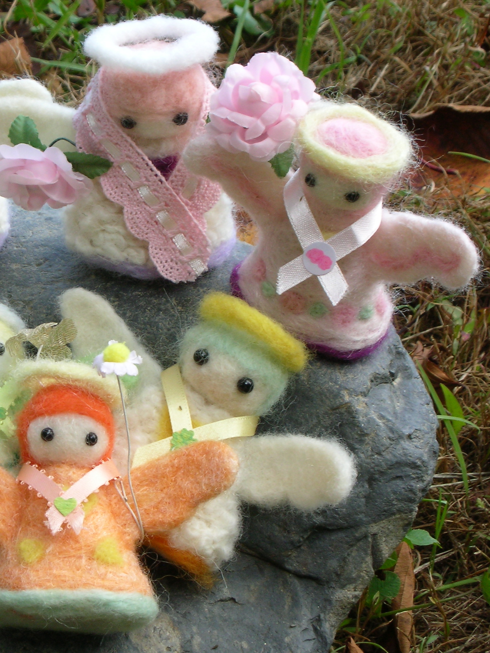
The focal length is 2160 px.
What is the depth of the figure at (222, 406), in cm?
72.5
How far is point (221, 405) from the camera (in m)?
0.699
